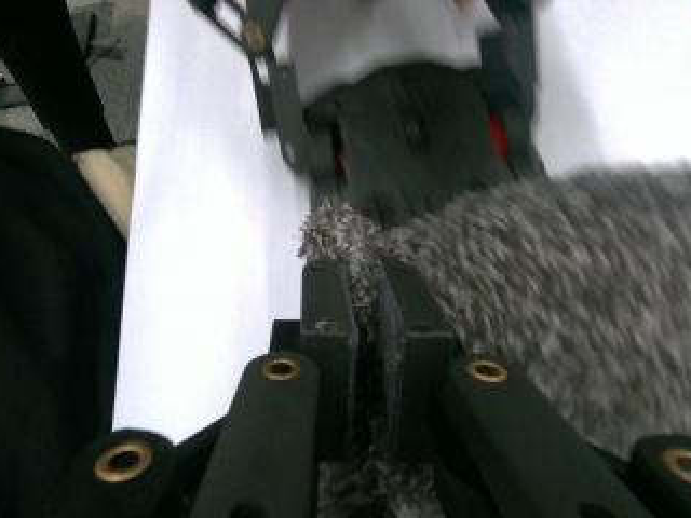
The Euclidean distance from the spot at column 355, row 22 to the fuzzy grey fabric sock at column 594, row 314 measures 17.4 centimeters.
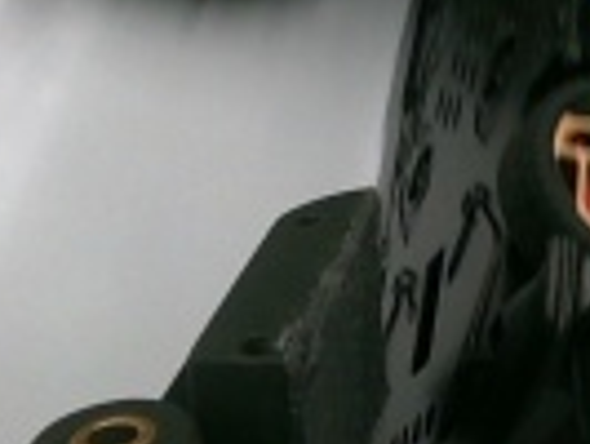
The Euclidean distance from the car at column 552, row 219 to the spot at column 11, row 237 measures 11.3 centimeters.
